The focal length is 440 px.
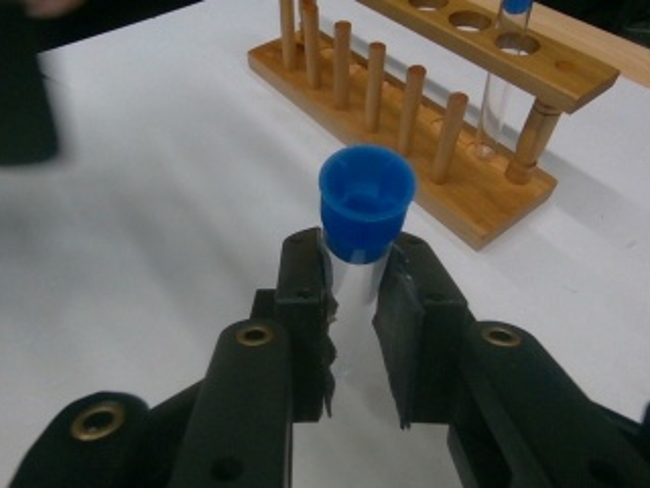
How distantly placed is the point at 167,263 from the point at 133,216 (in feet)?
0.149

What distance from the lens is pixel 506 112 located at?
1.079ft

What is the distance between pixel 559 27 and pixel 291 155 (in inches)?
13.03

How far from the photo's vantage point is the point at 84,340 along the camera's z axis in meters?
0.216

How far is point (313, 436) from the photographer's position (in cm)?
19.1

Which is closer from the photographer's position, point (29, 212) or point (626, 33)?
point (29, 212)

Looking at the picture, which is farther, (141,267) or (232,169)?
(232,169)

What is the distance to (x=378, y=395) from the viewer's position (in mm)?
202

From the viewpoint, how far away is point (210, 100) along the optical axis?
1.112 feet

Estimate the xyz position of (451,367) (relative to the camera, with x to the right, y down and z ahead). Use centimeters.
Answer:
(2.1, 2.0, 7.4)

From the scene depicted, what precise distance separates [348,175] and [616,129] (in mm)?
328

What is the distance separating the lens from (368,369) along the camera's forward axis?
0.686 feet

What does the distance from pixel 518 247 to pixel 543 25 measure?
0.313 meters

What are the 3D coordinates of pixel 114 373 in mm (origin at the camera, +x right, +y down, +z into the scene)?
(-100, 61, 206)

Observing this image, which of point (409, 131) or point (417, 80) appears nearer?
point (417, 80)

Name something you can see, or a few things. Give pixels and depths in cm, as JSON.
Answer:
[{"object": "blue cap", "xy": [366, 200], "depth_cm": 6.9}]

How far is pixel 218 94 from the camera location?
0.344 metres

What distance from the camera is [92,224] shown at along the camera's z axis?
0.262 meters
